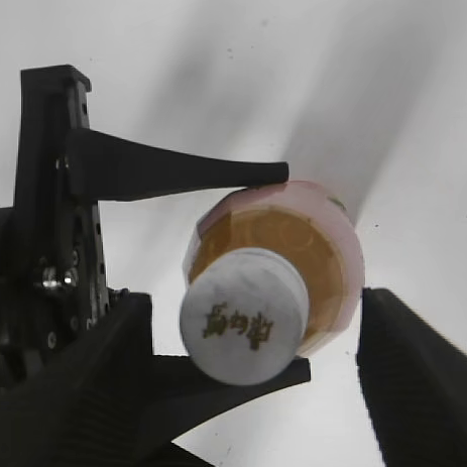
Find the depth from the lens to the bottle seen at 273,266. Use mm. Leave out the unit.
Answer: 119
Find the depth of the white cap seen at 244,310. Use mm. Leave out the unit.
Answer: 115
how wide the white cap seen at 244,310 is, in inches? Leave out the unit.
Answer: 1.1
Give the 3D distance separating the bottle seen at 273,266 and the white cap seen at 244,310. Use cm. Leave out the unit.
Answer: 1.3
